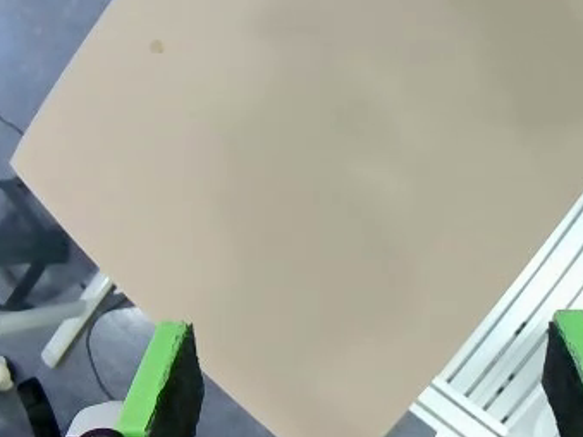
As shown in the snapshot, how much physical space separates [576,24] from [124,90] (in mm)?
539

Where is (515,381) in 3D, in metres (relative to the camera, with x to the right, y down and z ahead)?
(0.277, 0.211, 0.741)

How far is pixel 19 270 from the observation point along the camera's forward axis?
1.921 m

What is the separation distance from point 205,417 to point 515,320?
1.208 meters

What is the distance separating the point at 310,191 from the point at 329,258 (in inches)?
2.96

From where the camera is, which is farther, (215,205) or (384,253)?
(215,205)

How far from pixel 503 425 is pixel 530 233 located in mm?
292

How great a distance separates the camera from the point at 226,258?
0.709 m

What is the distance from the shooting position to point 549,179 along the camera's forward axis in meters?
0.598

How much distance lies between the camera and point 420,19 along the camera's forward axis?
64.0 centimetres

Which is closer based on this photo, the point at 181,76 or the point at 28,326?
the point at 181,76

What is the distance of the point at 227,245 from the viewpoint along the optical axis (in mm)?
708

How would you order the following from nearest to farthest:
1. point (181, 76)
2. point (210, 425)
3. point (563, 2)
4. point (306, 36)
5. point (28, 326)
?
point (563, 2), point (306, 36), point (181, 76), point (28, 326), point (210, 425)

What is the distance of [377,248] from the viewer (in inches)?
25.77

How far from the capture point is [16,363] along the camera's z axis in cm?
194.4

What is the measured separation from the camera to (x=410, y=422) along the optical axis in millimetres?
1553

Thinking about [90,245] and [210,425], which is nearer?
[90,245]

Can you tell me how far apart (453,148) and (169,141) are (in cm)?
33.0

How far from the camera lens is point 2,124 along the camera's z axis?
6.378 ft

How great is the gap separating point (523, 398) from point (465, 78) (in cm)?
41.1

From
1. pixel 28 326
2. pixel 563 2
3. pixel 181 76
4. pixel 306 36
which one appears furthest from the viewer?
pixel 28 326

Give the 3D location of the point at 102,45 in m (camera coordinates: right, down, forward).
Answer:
(-0.250, -0.218, 0.768)

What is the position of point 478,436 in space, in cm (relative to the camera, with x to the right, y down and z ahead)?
(23.5, 28.7, 75.5)
